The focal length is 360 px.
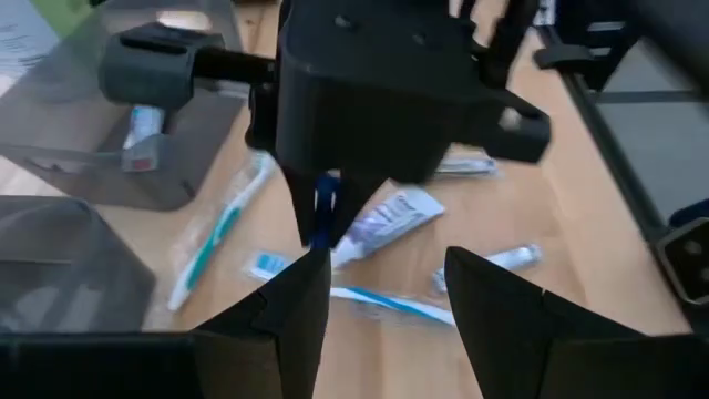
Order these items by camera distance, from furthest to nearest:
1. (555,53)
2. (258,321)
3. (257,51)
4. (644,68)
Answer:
(644,68) > (257,51) > (555,53) > (258,321)

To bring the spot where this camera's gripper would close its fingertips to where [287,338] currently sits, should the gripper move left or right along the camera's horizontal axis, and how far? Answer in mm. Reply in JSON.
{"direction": "left", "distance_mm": 23}

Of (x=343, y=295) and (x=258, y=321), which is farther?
(x=343, y=295)

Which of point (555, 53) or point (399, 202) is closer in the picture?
point (399, 202)

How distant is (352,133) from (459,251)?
4.4 cm

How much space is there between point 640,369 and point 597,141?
13.11 inches

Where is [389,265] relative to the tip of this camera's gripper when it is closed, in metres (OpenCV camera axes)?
(0.013, 0.026, 0.149)

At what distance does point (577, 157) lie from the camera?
0.30 metres

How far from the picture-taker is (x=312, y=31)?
85 mm

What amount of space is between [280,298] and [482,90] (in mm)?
71

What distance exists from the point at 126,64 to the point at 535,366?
0.14 metres

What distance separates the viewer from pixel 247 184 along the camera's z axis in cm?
30.7

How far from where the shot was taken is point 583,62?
1.197ft

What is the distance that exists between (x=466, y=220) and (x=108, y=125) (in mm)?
354

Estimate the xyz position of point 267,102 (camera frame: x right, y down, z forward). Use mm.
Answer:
(-35, -40, 141)

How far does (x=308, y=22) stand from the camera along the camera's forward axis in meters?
0.09

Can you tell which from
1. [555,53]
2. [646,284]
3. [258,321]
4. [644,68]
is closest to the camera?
[258,321]

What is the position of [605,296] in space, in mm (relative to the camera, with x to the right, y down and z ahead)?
(165, 62, 237)

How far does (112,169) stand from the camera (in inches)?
9.70

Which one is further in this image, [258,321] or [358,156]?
[358,156]

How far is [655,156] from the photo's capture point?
121.2 centimetres

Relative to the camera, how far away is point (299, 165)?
9.7cm

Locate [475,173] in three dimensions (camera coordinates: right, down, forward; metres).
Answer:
(0.098, -0.024, 0.296)

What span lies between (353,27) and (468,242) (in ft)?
0.68

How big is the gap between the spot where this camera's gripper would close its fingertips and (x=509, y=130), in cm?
8.1

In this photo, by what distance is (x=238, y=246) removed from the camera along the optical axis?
0.27 meters

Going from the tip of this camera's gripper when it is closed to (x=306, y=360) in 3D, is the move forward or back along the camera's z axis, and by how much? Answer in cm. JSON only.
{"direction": "back", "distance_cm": 3.1}
